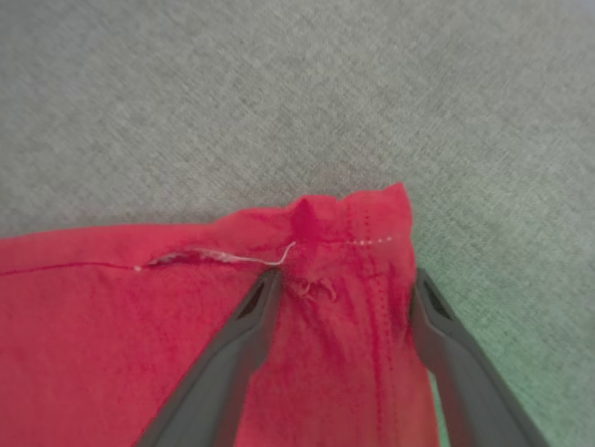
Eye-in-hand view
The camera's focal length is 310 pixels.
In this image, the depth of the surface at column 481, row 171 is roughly 4.2 inches.
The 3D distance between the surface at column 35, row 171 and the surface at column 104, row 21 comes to 2.3 inches.
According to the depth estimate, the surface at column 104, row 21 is 4.5 inches from the camera.
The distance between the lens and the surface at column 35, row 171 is 4.6 inches.
